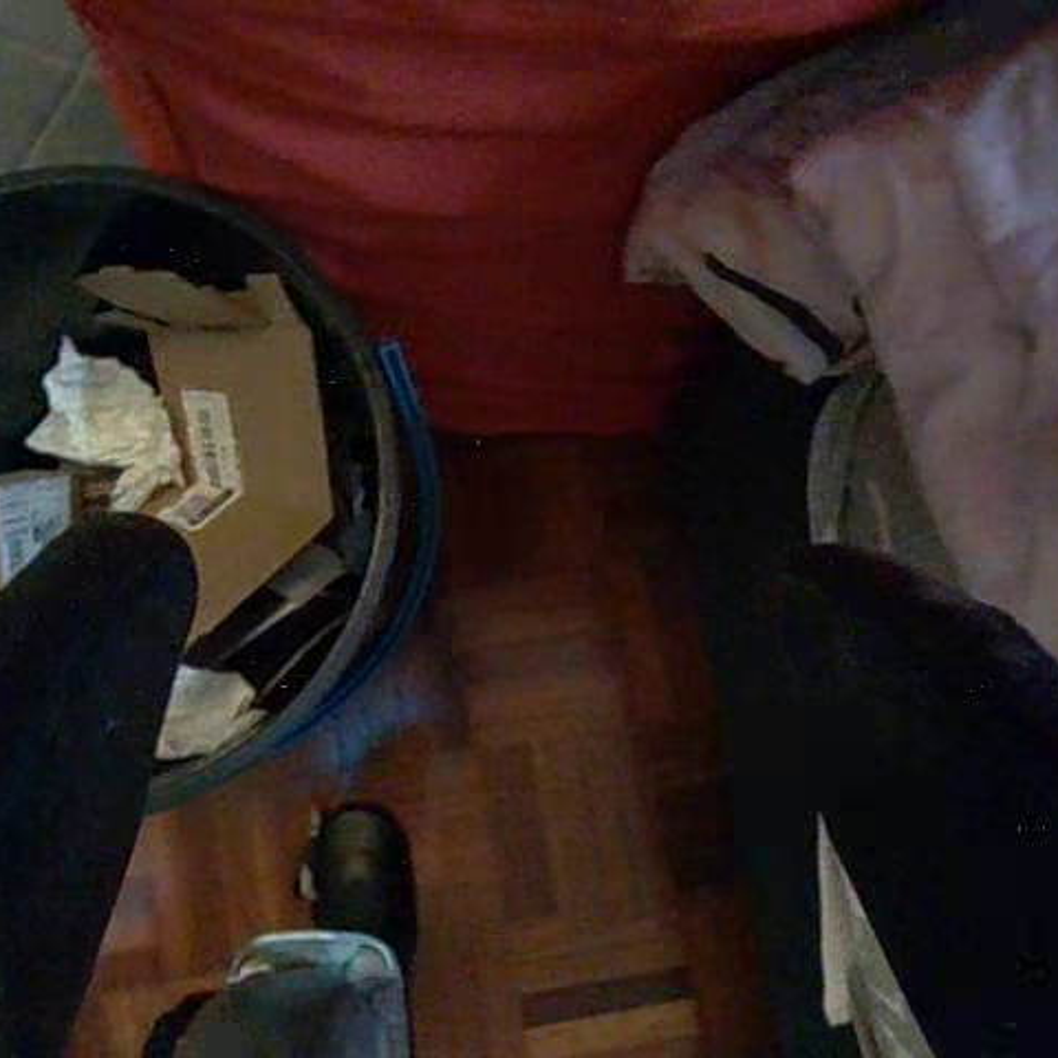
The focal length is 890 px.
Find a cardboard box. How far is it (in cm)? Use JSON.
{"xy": [234, 353], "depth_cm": 48.9}
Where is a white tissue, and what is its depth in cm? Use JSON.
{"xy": [106, 419], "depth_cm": 54.2}
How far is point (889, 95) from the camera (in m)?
0.295
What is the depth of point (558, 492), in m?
0.678
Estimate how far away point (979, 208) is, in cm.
26.9
